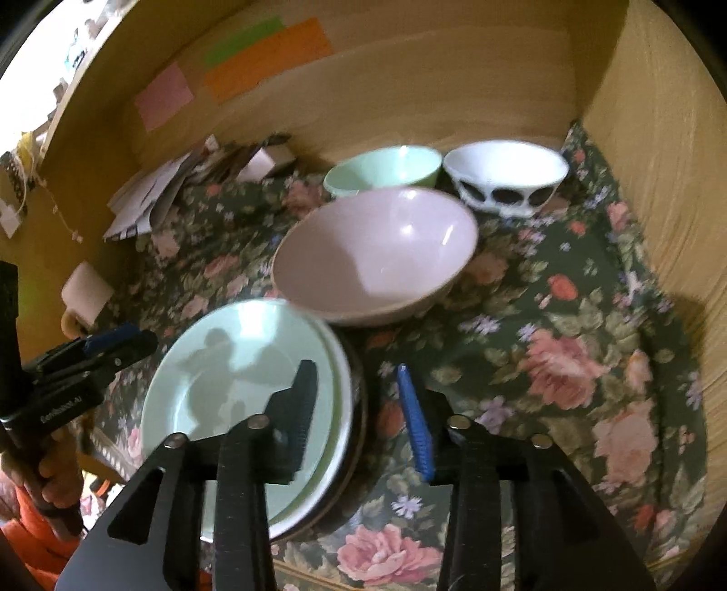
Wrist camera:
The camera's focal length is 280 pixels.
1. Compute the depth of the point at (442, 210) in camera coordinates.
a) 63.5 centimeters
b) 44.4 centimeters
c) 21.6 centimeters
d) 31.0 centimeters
c)
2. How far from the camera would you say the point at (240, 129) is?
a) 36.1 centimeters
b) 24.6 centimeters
a)
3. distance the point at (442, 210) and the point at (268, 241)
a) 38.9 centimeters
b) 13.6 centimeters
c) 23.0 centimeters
c)
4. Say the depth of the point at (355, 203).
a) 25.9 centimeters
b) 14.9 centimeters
a)
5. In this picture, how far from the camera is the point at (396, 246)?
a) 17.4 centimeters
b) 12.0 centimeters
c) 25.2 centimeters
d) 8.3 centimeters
c)
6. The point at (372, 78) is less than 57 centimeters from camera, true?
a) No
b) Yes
b)
